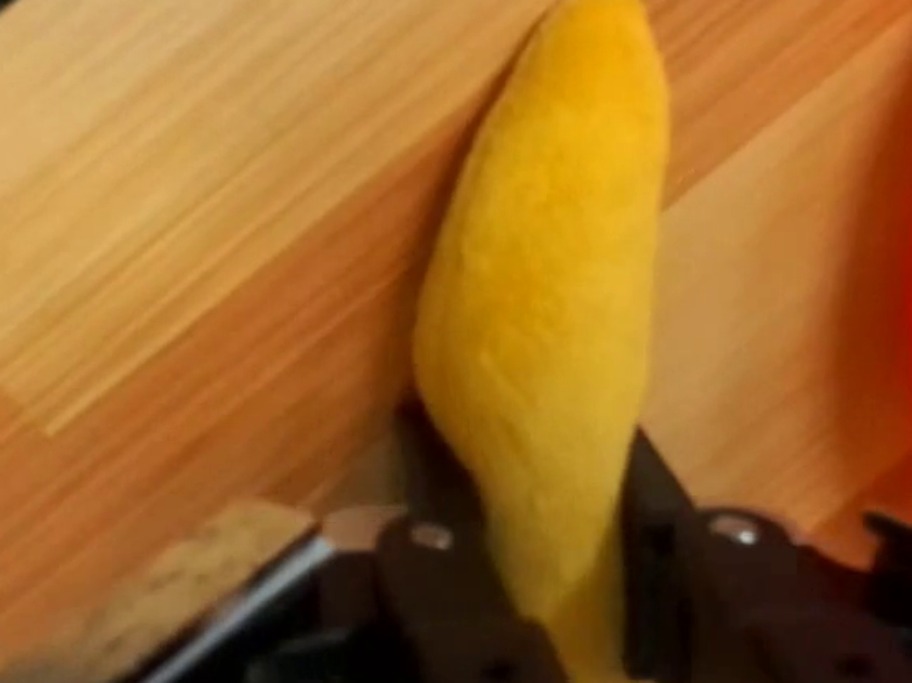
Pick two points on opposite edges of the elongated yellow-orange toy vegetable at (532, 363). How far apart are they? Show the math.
Physical size ~ 3.1 cm
Edges: (413, 359), (647, 367)
Size in the image = sqrt((647 - 413)**2 + (367 - 359)**2) = 234 px
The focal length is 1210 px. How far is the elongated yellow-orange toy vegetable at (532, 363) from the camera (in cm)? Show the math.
Distance from the camera = focal length * physical size / size in the image = 1210 * 3.1 / 234 = 16.0 cm
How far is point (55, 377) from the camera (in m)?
0.171
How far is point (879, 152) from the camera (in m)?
0.185
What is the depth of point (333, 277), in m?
0.174
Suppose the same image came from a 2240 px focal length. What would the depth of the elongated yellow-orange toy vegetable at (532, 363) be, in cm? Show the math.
Distance from the camera = focal length * physical size / size in the image = 2240 * 3.1 / 234 = 29.7 cm
